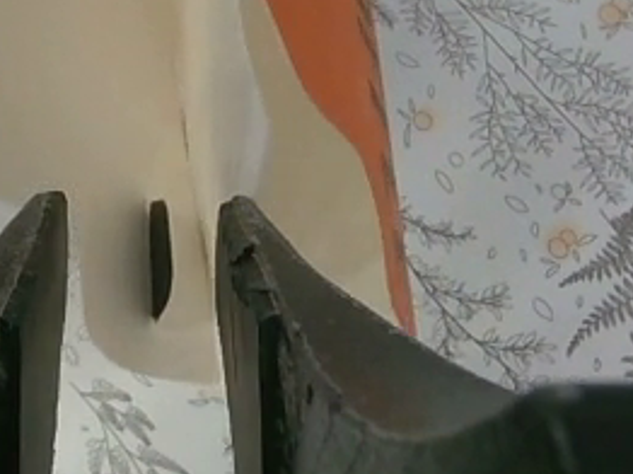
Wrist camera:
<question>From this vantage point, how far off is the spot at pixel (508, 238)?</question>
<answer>Roughly 43.2 cm.</answer>
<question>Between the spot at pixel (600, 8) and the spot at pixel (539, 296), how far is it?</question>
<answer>Around 13.4 cm.</answer>
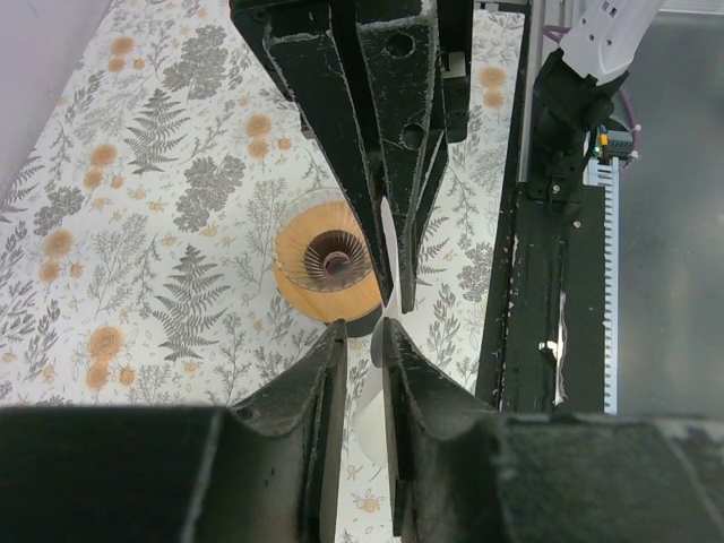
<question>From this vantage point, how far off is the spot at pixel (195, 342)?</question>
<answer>Roughly 55.6 cm.</answer>
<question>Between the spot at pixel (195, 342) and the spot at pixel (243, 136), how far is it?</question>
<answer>Around 30.7 cm.</answer>
